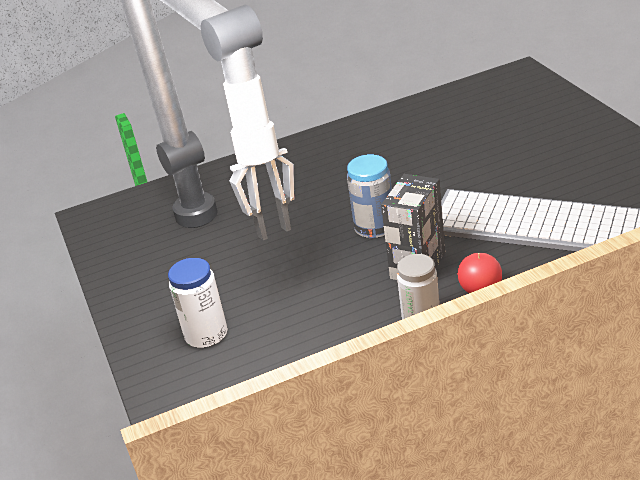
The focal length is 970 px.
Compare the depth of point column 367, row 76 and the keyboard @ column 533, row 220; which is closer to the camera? the keyboard @ column 533, row 220
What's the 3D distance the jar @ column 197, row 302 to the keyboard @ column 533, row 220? 0.62 m
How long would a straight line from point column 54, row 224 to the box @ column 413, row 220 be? 2.33 m
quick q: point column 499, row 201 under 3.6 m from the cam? yep
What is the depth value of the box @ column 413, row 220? 1.57 m
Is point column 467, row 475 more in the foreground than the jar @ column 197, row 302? yep
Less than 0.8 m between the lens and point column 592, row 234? nope
